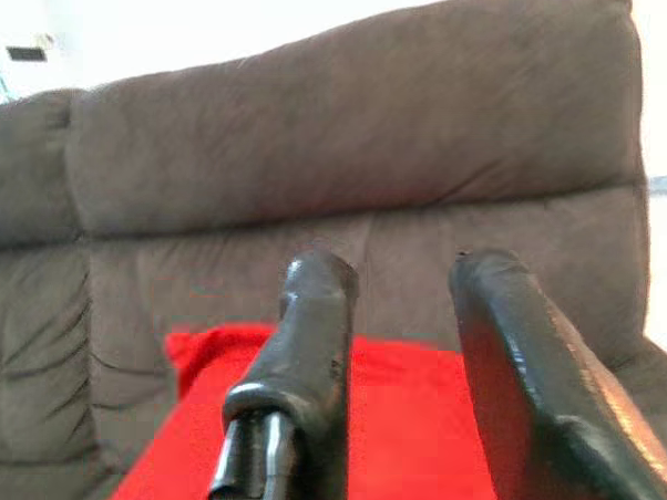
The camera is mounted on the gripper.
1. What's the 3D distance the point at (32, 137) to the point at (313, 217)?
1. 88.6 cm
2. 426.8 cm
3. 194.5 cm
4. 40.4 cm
4
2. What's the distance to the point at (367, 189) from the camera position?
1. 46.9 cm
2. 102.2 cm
1
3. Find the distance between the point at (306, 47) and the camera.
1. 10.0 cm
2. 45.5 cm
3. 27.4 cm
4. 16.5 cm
2
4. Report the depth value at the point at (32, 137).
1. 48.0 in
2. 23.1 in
2
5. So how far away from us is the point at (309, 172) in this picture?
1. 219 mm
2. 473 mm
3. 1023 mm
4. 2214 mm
2
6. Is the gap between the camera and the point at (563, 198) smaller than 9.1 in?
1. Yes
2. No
2
